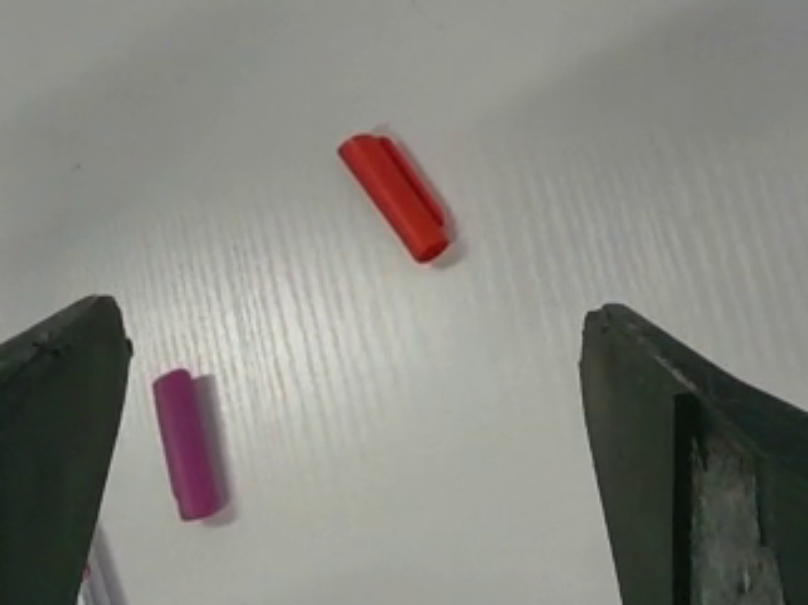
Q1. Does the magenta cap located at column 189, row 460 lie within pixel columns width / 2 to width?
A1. No.

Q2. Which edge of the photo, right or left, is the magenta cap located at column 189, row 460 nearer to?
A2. Left.

